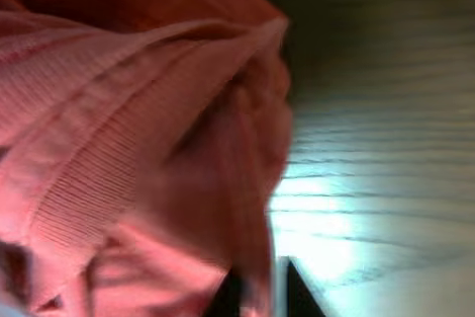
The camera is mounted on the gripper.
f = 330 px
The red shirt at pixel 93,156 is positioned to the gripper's left.
